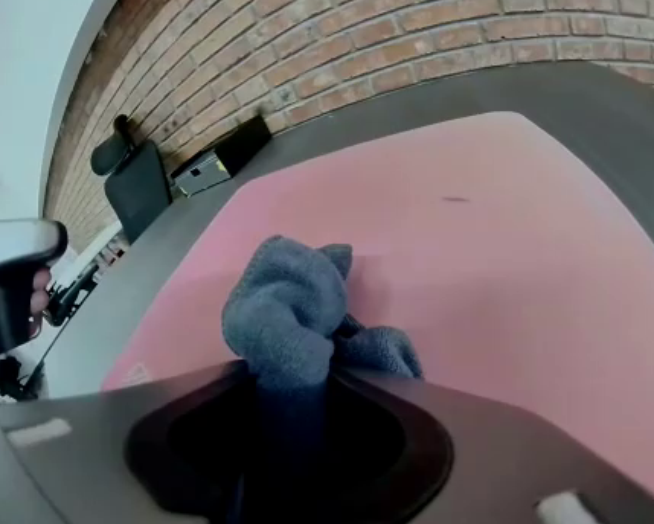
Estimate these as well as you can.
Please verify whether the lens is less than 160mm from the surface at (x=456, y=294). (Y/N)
Y
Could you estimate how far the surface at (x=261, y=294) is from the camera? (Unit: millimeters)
102
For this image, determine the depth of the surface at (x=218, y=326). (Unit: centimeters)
17.2
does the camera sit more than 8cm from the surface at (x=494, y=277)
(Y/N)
Y
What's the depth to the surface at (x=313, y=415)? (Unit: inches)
3.2
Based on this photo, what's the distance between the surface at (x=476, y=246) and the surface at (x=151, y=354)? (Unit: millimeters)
284
